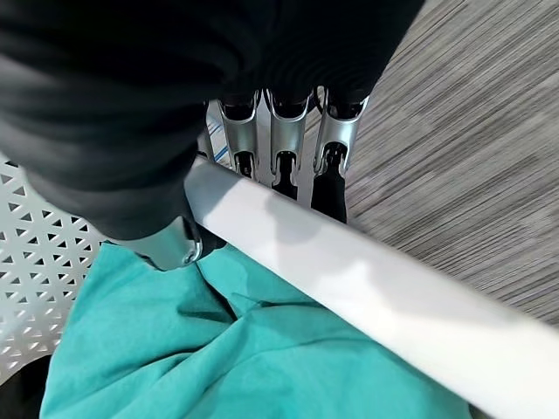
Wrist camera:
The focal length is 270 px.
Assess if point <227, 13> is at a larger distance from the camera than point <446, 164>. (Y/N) N
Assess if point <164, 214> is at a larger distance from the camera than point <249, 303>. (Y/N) N
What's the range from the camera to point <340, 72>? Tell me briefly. About 8 centimetres from the camera.
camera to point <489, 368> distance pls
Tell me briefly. Approximately 7 centimetres.
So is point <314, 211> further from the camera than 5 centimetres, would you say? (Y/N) Y
